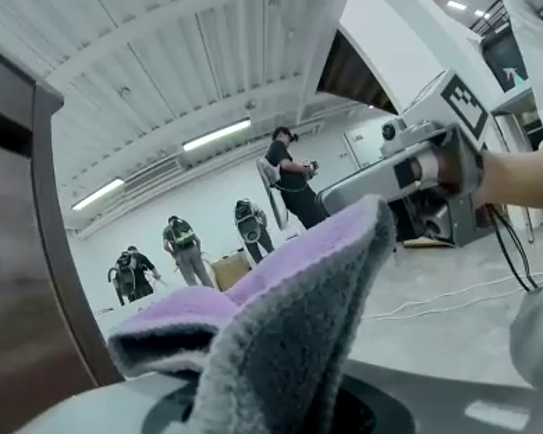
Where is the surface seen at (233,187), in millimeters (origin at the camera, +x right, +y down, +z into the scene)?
(-837, -670, 4603)

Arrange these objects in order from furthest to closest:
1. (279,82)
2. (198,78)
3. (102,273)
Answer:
(102,273), (279,82), (198,78)

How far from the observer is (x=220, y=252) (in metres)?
4.33

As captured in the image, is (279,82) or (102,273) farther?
(102,273)

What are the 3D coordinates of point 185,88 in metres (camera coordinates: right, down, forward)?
(-1.144, -1.795, 2.593)

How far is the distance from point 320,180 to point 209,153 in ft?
8.47

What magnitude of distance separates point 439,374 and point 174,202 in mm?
4896

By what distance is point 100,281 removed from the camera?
3.96m

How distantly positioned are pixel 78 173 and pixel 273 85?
11.719ft

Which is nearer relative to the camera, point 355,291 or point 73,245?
point 355,291

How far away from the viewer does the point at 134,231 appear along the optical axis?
14.014 feet

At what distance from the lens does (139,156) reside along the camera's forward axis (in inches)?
134.13

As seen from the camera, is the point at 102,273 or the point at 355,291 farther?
the point at 102,273

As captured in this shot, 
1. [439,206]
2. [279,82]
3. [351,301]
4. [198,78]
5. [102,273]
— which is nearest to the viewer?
[351,301]

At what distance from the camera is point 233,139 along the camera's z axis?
4.47 m

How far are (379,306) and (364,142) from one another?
5117 mm

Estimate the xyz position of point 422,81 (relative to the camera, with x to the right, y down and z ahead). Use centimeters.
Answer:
(135.9, -127.9, 155.1)

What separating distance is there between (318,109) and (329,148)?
1.02 meters

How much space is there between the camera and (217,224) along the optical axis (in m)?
4.43

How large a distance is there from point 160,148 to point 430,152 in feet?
13.72

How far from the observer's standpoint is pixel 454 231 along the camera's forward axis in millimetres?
151

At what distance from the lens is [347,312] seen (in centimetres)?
6.6

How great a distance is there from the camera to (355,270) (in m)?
0.07
